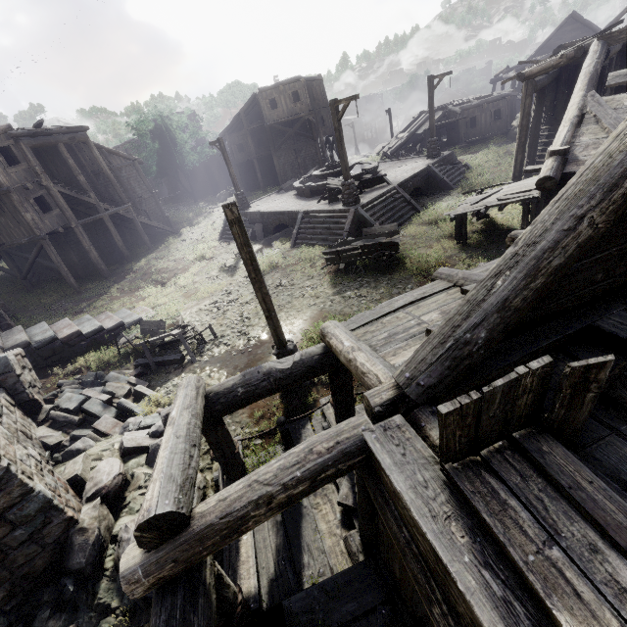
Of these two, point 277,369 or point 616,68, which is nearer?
point 277,369

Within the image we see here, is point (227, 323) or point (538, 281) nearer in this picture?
point (538, 281)

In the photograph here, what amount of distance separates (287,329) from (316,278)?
12.1ft

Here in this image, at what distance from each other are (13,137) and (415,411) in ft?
86.9

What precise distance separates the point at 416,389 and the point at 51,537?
6.18 m

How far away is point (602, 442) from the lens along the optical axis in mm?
2320

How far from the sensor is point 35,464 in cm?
529

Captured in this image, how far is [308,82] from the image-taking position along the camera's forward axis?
3278 cm

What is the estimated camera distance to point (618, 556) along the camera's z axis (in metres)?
1.58

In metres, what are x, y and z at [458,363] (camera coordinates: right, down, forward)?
(1.21, 0.42, 2.63)

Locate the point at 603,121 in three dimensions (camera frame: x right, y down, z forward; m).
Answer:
(8.56, -5.64, 9.23)

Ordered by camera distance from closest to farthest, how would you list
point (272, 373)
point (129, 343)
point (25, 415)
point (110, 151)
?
point (272, 373) → point (25, 415) → point (129, 343) → point (110, 151)

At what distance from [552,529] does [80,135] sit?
29854mm

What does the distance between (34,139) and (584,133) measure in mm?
27666

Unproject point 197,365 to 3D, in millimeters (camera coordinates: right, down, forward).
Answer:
(-3801, 1716, 10266)

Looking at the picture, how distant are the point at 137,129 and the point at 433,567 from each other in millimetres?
45625

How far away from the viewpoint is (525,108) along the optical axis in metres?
13.3

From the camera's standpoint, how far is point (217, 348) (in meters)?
10.9

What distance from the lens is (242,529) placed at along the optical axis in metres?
2.63

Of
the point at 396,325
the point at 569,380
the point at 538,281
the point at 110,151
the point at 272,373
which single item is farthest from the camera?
the point at 110,151

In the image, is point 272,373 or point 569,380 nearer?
point 569,380

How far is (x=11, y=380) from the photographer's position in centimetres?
802

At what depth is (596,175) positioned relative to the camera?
2.40m
